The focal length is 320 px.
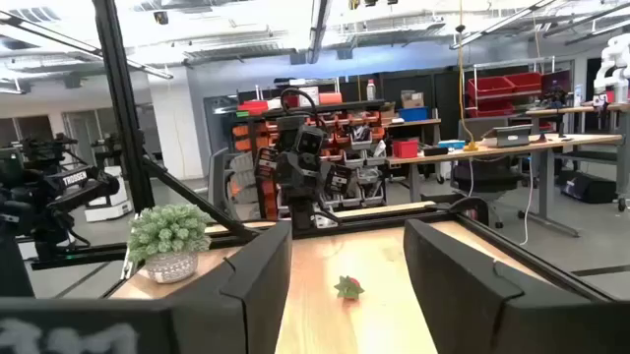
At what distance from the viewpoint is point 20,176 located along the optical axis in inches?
28.95

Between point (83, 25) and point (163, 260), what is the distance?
14.661 feet

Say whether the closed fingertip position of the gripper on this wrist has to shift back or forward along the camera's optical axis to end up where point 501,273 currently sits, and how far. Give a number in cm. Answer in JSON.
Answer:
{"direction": "back", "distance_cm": 4.2}

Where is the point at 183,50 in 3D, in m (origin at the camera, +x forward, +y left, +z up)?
(4.993, 2.101, 2.022)

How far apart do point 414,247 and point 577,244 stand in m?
3.05

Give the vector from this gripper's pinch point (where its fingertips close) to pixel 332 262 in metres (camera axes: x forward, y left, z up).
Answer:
(0.509, -0.019, -0.143)

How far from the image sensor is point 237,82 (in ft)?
17.19

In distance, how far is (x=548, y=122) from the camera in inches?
142.06

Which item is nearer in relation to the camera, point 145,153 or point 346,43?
point 145,153

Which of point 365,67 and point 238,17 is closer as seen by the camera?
point 238,17

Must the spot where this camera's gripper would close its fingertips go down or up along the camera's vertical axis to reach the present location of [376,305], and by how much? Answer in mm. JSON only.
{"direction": "down", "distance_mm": 165}

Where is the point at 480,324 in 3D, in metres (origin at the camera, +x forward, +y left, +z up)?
(0.064, -0.033, -0.029)

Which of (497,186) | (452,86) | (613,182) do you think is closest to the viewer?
(497,186)

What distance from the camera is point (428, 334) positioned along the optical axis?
38.7 cm

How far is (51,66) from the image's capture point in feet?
14.90

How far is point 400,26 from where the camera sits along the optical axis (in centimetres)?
482.6

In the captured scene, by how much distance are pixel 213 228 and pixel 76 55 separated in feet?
17.12

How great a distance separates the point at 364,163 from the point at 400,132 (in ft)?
9.15

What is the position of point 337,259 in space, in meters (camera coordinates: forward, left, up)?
(0.631, -0.040, -0.159)

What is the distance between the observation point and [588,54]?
4.83 metres

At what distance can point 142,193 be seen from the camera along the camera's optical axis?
718 millimetres

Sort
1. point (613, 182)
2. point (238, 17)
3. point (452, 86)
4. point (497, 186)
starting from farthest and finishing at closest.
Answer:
point (452, 86) > point (238, 17) > point (613, 182) > point (497, 186)

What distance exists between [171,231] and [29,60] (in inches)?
223.06

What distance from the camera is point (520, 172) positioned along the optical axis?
2.88 m

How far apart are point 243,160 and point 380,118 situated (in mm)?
1282

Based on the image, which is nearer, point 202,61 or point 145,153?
point 145,153

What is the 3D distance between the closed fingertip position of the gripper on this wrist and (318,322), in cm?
37.3
